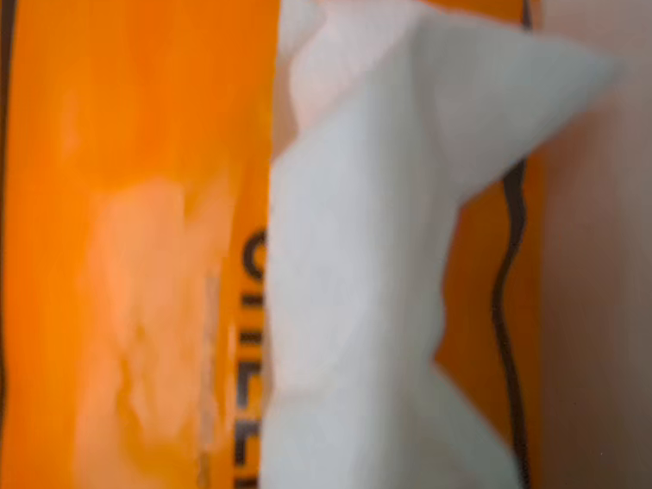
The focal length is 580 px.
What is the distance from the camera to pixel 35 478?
0.077m

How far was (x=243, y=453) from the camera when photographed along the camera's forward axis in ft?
0.253

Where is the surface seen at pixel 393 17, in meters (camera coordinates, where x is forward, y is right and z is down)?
(0.072, 0.008, -0.027)

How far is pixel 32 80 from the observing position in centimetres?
7.3

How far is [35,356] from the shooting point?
0.246 feet

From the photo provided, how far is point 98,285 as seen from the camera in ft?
0.242

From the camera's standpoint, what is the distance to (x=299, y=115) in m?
0.075

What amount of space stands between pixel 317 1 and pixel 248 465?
59 millimetres

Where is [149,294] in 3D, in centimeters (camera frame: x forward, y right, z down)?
(7.4, -2.3, 0.6)

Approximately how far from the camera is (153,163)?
0.237ft

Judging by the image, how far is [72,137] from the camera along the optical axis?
73 mm

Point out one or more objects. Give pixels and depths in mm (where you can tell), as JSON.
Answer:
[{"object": "orange pack", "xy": [126, 237], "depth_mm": 73}, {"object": "white sheet", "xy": [395, 325]}]

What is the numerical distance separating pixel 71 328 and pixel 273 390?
0.091 feet
